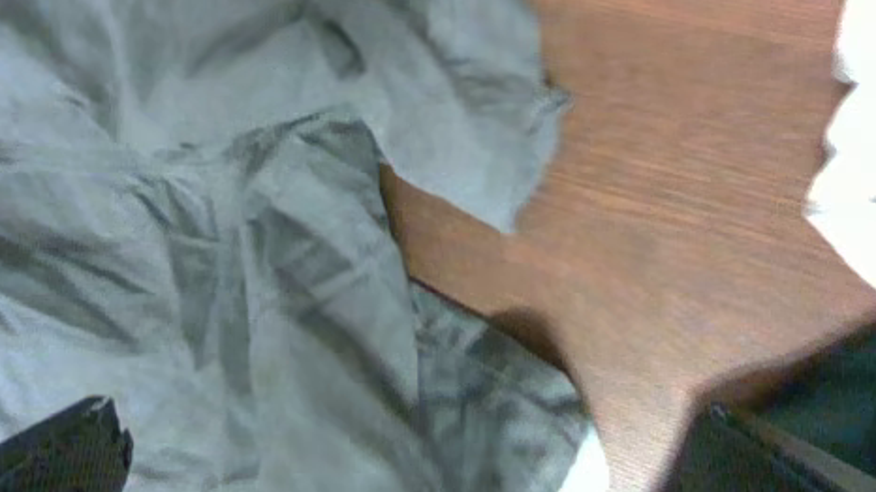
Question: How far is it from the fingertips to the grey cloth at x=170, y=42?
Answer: 295 millimetres away.

